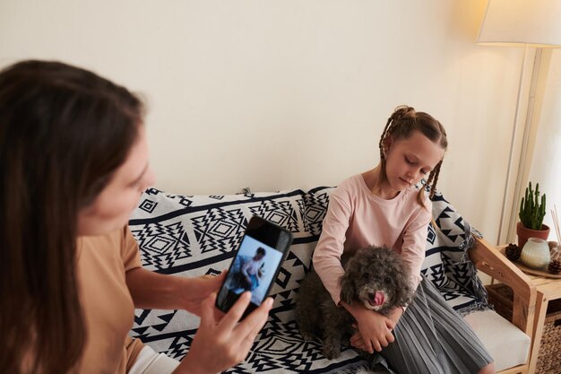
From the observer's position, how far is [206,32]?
164 cm

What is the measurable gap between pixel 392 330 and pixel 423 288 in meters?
0.29

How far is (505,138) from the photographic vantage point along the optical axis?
2428mm

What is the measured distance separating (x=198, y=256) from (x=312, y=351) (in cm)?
45

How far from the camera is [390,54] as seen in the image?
201 cm

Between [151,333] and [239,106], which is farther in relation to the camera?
[239,106]

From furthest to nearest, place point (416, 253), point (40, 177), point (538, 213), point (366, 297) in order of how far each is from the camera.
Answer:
1. point (538, 213)
2. point (416, 253)
3. point (366, 297)
4. point (40, 177)

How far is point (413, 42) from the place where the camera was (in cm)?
204

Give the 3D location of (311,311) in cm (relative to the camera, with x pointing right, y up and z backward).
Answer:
(10, -39, -153)

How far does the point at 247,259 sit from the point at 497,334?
1.14m

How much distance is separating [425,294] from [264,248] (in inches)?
35.8

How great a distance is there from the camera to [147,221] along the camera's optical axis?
150 cm

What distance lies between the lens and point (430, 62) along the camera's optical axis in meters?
2.11

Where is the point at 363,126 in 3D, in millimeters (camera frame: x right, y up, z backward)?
(349, 253, -2043)

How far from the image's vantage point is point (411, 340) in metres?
1.39

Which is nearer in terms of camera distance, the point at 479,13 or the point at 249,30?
the point at 249,30

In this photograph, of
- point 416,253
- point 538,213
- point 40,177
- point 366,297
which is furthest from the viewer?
point 538,213

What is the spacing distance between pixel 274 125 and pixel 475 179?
116 centimetres

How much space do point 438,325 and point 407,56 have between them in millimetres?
1128

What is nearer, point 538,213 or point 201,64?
point 201,64

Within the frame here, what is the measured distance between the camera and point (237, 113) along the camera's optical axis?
1.77 m

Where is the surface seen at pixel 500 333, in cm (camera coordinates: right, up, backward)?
(75, -50, -165)

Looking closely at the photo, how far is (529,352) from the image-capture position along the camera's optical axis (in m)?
1.77
